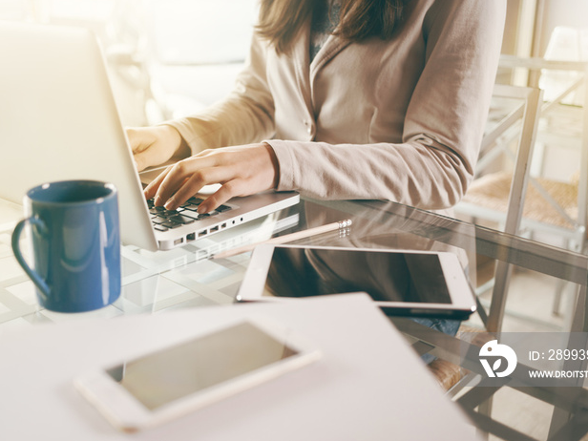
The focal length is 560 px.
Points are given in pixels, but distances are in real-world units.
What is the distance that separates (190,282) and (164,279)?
0.10 ft

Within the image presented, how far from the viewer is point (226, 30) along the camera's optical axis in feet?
7.42

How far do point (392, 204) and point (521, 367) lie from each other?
14.0 inches

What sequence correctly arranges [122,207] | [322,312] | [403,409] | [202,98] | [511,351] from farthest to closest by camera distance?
[202,98] → [122,207] → [511,351] → [322,312] → [403,409]

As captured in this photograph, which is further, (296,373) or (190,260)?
(190,260)

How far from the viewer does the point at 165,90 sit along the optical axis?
2189 millimetres

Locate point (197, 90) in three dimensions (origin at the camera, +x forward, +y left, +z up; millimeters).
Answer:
(2239, 386, 520)

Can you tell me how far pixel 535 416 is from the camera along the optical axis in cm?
38

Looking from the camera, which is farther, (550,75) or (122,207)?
(550,75)

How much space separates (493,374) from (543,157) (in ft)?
7.51

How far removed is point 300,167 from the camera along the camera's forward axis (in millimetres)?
710

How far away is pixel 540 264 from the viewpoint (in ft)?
1.96

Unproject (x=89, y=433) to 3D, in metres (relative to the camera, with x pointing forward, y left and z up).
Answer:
(0.27, 0.10, -0.10)

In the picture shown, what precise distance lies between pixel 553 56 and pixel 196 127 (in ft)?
6.31

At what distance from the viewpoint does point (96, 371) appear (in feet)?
1.05

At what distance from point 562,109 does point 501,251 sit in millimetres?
1808

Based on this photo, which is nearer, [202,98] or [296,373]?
[296,373]

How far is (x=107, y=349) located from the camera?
0.35 metres

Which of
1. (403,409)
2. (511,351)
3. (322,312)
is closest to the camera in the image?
(403,409)

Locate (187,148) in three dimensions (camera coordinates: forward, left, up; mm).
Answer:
(902, 171, 116)

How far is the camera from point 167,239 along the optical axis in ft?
1.88

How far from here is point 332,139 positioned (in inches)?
38.1

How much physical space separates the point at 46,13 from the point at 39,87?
63.6 inches
